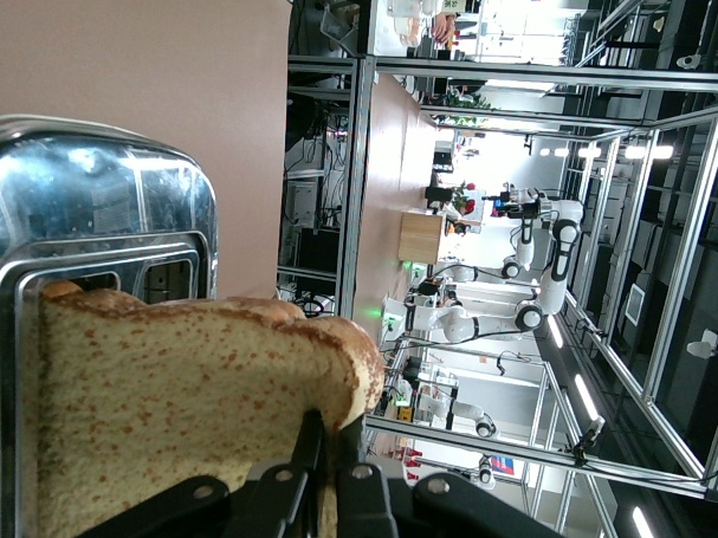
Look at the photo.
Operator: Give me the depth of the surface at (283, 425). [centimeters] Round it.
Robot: around 15cm
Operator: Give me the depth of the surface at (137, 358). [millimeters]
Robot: around 155mm
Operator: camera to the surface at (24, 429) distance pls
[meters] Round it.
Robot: around 0.16m
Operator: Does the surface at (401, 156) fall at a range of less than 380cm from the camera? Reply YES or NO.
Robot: YES
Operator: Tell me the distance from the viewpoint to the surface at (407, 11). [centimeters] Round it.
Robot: around 141cm
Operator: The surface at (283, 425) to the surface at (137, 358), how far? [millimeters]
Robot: around 54mm
